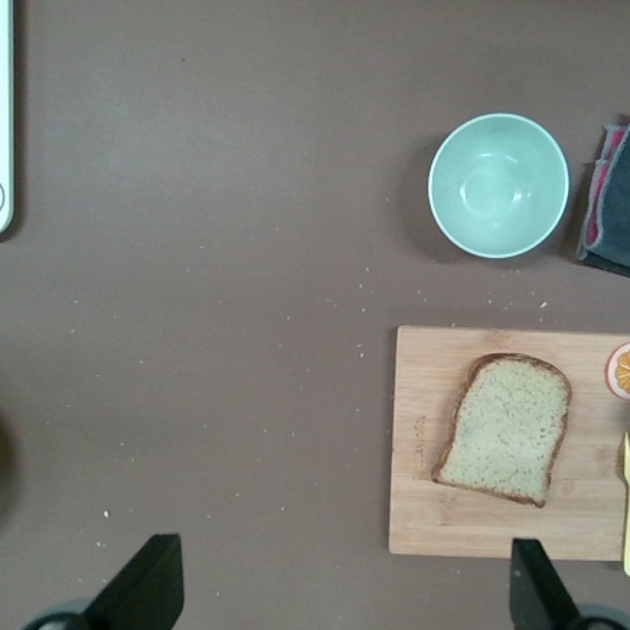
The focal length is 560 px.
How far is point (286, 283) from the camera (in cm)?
54.3
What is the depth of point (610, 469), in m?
0.560
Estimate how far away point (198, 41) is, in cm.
50.5
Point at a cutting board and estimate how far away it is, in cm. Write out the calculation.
Location: (437, 519)
Endpoints: (557, 558), (565, 333)
Size in the image = sqrt((565 - 557)**2 + (558 - 333)**2) = 225 px
True size ~ 23.7 cm
Distance = focal length * true size / size in the image = 560 * 23.7 / 225 = 59.0 cm
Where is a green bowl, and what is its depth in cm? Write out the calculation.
Location: (498, 172)
Endpoints: (498, 114), (498, 257)
Size in the image = 257 - 114 = 143 px
True size ~ 12.0 cm
Distance = focal length * true size / size in the image = 560 * 12.0 / 143 = 47.0 cm
